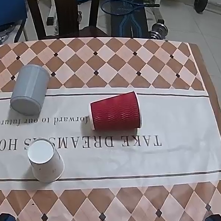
<question>Which one's nearer, the white paper cup seen at x=46, y=160 or the grey mug seen at x=29, y=89?</question>
<answer>white paper cup</answer>
<question>Which is nearer in depth, the spot at pixel x=73, y=7 or the red paper cup seen at x=115, y=116?</question>
<answer>red paper cup seen at x=115, y=116</answer>
<question>which one is more distant the spot at pixel x=128, y=1 or the spot at pixel x=72, y=121</question>
<answer>spot at pixel x=128, y=1</answer>
<question>What's the camera depth reading for the spot at pixel x=164, y=8, in mm?</question>
<answer>2253</answer>
<question>Work out how far the spot at pixel x=137, y=187 is from the camera's viewpoint. [mm]</question>
<answer>467</answer>
<question>Guess how far the spot at pixel x=218, y=172 is from the lens. [mm]</question>
<answer>498</answer>
